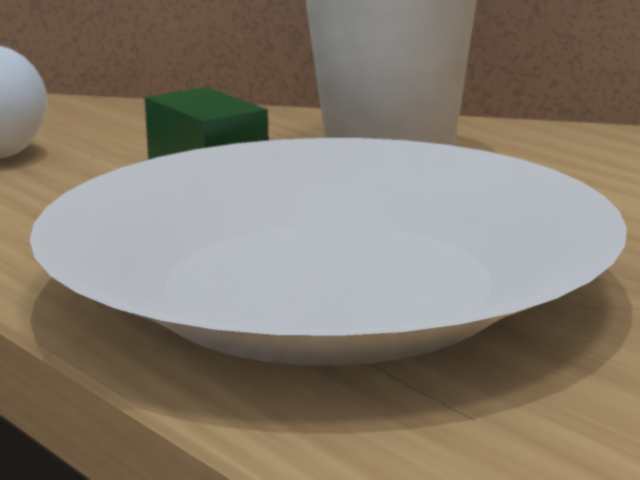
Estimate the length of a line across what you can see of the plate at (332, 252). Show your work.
Actual size ~ 15.2 cm
Endpoints: (33, 252), (620, 252)
Size in the image = 620 - 33 = 587 px
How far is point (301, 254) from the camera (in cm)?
40.9
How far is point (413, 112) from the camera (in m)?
0.481
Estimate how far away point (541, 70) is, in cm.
55.8
